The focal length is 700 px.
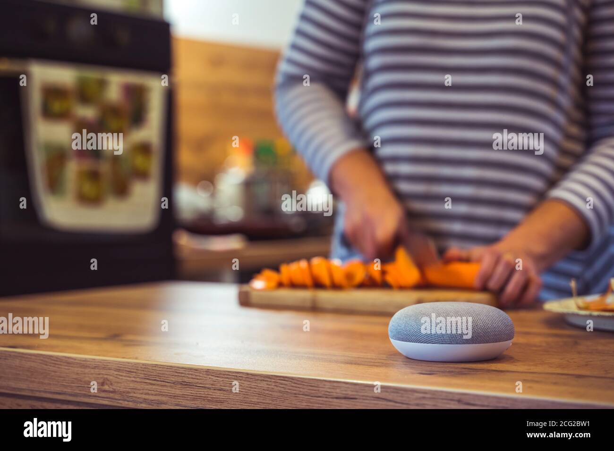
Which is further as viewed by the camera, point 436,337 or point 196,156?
point 196,156

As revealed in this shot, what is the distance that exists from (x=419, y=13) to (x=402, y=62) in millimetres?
83

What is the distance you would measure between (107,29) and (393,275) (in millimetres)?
1319

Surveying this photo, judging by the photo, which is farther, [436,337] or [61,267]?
[61,267]

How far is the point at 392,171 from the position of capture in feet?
3.94

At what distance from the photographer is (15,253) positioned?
5.72 ft

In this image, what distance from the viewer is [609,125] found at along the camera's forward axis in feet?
3.78

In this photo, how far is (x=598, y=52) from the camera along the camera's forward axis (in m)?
1.14

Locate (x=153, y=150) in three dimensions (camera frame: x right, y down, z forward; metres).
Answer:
(-0.45, -0.22, 2.03)

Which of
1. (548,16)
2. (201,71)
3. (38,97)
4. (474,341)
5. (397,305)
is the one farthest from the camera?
(201,71)

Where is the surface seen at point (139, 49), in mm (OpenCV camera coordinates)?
(-475, -499, 1974)

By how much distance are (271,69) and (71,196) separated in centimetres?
195

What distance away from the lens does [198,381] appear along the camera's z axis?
56cm

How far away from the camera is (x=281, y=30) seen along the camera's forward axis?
354 cm

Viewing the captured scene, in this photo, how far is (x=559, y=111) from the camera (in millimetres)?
1161

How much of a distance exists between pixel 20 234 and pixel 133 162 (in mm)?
388

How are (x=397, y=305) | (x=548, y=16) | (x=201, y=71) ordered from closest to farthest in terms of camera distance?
(x=397, y=305) < (x=548, y=16) < (x=201, y=71)

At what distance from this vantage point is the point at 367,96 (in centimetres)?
125

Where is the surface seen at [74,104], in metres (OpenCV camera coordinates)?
(-0.62, -0.32, 1.86)

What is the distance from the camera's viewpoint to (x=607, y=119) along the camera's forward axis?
115cm

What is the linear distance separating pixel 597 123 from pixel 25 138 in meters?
1.34

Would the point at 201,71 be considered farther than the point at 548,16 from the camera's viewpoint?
Yes

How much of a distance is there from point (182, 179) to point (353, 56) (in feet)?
6.80
